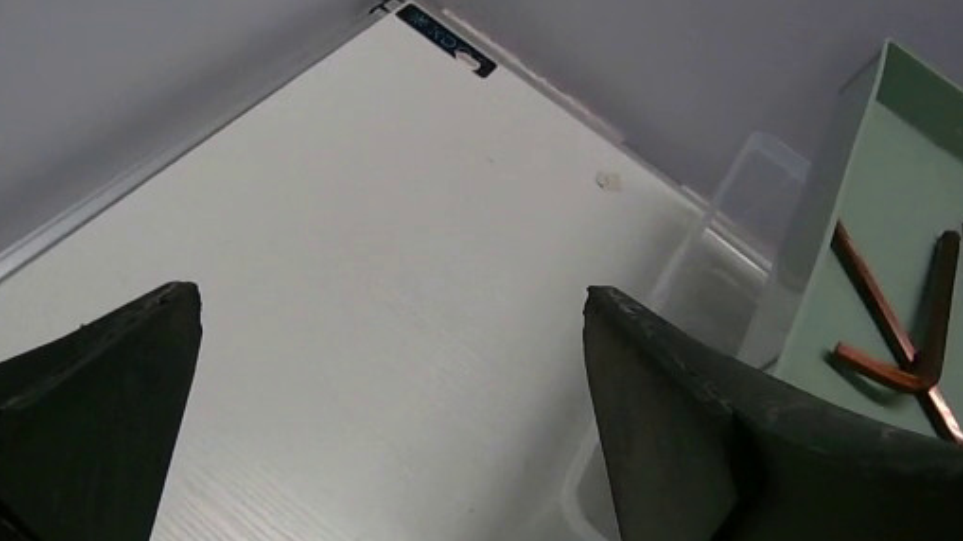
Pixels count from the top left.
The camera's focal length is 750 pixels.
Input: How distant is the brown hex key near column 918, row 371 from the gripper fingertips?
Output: The separation between the fingertips and the brown hex key near column 918, row 371 measures 0.339 m.
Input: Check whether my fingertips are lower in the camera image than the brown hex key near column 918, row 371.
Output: No.
